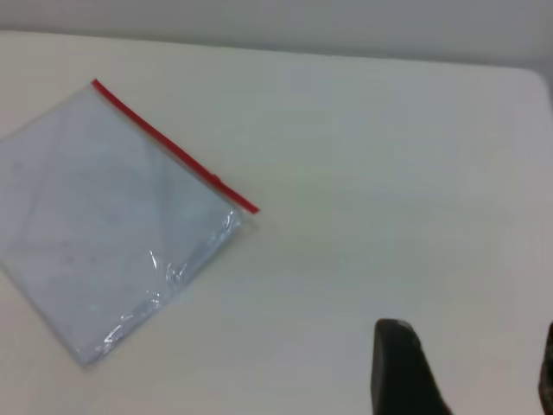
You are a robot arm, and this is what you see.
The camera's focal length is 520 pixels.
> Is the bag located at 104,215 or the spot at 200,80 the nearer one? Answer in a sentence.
I'd say the bag located at 104,215.
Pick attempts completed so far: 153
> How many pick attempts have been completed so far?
So far, 153 pick attempts have been completed.
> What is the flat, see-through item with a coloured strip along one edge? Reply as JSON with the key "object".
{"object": "plastic zip bag"}
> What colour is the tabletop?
Off-white
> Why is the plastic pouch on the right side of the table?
The plastic pouch is actually on the left side of the table.
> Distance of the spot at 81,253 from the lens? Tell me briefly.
Looks like 56.8 cm.
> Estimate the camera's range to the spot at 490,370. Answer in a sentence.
Its depth is about 49.3 cm.
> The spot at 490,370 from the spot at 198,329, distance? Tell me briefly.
Roughly 27.9 cm in a straight line.
